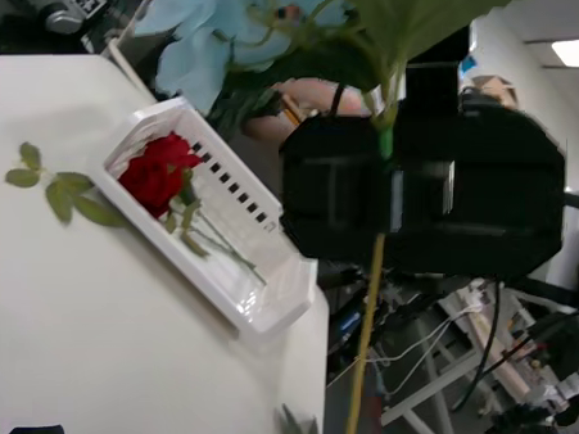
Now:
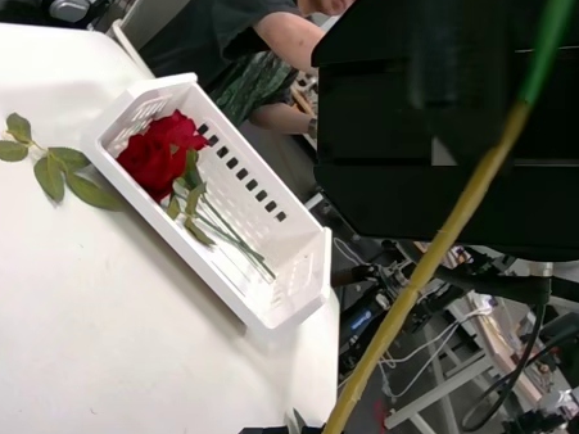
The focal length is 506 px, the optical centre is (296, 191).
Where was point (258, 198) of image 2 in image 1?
[249, 210]
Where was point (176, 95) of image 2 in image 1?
[171, 118]
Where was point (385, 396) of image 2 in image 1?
[380, 394]
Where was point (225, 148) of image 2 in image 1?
[217, 164]
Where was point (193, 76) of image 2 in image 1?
[185, 99]
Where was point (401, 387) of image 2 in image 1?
[394, 384]
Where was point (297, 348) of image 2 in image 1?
[286, 349]
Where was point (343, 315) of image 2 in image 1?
[333, 316]
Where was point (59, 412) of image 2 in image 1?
[77, 408]
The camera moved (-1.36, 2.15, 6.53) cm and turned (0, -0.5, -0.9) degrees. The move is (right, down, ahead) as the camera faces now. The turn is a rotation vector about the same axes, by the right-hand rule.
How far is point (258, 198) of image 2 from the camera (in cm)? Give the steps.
Match in image 1: (249, 210)
Lens distortion: small
Corrected for the turn = (249, 210) rotated by (0, 0.5, 0.9) degrees = (253, 209)
Shift in y = 209 - 198 = 11 px
Pixels from centre = 209 - 191 = 18 px
Depth = (focal length · move down - pixels from centre · move ahead) / shift = (506 · 2.15 - 18 · 6.53) / 11 = (1087.9 - 117.54) / 11 = 970.36 / 11 = 88.2 cm
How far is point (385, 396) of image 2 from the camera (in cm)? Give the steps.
Match in image 1: (380, 394)
Lens distortion: small
Corrected for the turn = (380, 394) rotated by (0, 0.5, 0.9) degrees = (381, 396)
Shift in x = 381 - 385 = -4 px, too small to triangulate
Depth by eye ≈ 291.0 cm
